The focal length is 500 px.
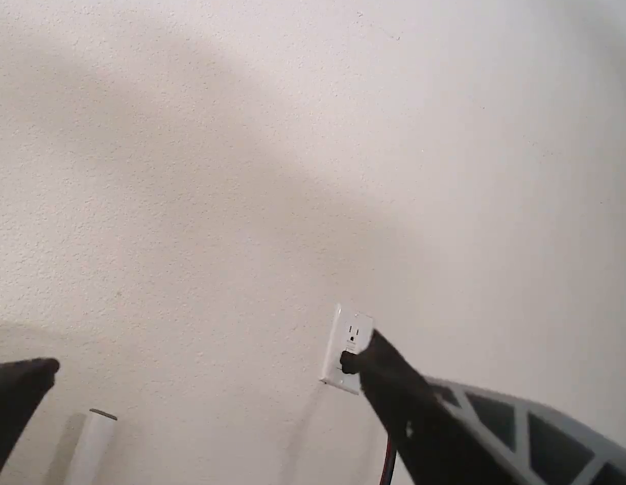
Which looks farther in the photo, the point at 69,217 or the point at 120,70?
the point at 120,70

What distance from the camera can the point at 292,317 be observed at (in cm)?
66.9

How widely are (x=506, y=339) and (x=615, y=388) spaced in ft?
1.33

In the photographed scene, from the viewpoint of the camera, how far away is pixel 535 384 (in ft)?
3.07

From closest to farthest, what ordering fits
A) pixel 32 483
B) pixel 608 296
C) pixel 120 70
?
pixel 32 483
pixel 120 70
pixel 608 296

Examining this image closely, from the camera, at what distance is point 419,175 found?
0.88 meters

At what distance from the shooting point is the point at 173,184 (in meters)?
0.61

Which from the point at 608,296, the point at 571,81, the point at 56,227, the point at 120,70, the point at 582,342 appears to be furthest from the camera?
the point at 571,81

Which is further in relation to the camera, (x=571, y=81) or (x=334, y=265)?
(x=571, y=81)

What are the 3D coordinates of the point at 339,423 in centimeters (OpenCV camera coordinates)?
(4.0, 24.2, 67.5)

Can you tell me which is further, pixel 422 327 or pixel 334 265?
pixel 422 327

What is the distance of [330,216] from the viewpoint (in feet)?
2.45

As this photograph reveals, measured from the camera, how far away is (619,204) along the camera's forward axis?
130.1cm

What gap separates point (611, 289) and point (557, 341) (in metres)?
0.29

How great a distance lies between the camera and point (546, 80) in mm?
1230

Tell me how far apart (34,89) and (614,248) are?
50.27 inches

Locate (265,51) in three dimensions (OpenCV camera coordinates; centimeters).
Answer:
(-6.5, -29.2, 74.8)

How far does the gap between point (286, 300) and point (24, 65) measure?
44.7 centimetres

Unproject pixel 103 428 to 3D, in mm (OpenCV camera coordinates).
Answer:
(-207, 192, 472)

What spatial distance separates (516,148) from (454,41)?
25.4cm

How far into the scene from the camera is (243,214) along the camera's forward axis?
66.0 cm

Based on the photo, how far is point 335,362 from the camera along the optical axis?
2.262 ft

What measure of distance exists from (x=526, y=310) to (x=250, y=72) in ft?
2.17
